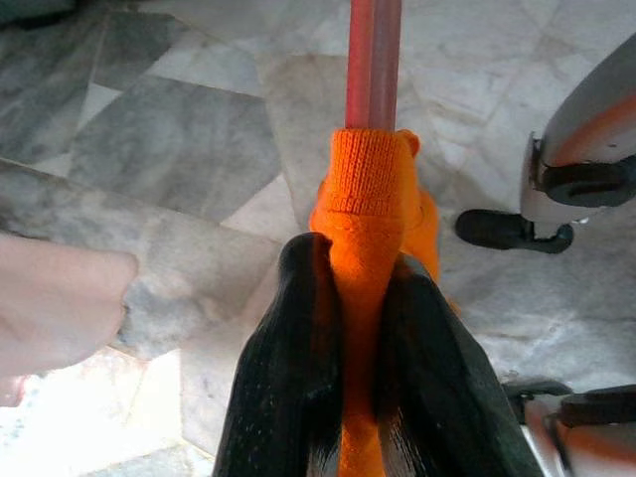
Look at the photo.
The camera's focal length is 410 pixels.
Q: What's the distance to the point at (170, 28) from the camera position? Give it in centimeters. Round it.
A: approximately 99 cm
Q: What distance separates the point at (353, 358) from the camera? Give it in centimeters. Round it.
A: approximately 7 cm
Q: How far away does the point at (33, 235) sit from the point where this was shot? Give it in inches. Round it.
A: approximately 36 in
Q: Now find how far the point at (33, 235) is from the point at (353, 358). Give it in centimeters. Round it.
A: approximately 106 cm
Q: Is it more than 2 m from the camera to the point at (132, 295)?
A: no
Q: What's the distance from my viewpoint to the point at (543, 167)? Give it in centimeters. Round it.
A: approximately 40 cm
